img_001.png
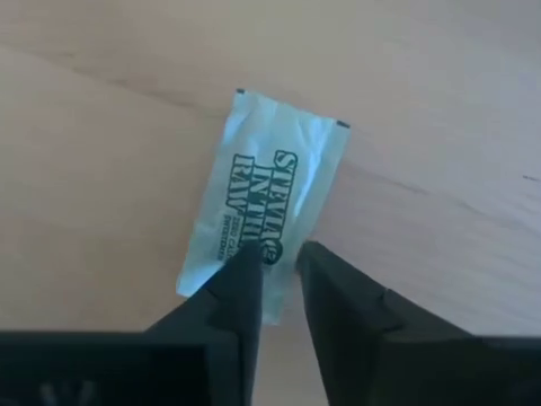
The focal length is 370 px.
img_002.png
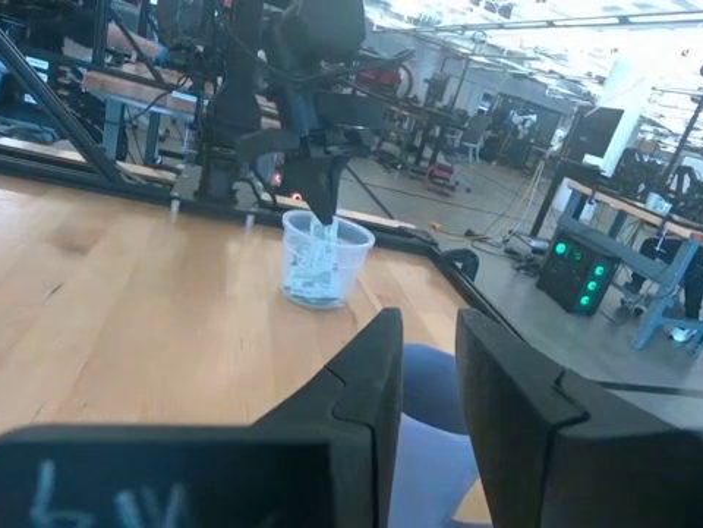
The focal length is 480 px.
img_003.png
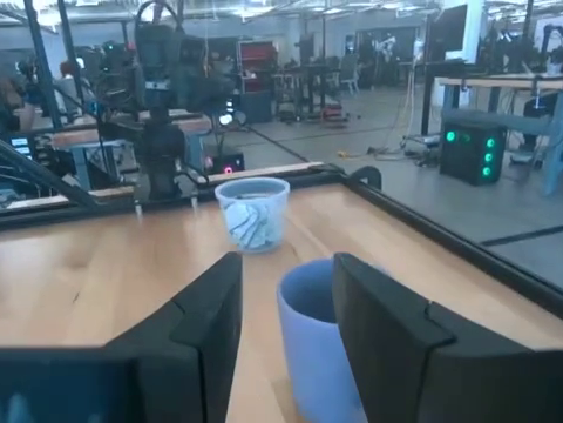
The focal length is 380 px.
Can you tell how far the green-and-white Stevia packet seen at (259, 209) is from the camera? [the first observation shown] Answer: I'd estimate 0.100 meters.
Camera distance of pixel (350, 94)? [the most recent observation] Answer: Looks like 4.838 meters.
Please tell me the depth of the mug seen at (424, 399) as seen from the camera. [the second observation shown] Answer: Roughly 0.309 meters from the viewpoint.
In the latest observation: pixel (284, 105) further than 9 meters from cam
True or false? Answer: false
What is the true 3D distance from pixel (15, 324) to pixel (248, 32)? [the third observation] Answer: It's about 4.546 meters.
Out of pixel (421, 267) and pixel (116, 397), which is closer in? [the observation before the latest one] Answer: Pixel (116, 397) is nearer the lens.
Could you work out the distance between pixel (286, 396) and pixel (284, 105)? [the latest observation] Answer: roughly 4.643 meters
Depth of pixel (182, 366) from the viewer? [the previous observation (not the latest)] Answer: About 0.382 meters from the camera.
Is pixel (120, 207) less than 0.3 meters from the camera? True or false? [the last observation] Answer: false
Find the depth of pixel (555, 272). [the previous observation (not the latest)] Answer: I'd estimate 3.452 meters.
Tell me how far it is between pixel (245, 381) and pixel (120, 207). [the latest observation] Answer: Best guess: 0.490 meters.
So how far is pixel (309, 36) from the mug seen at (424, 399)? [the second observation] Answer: Best guess: 0.332 meters.
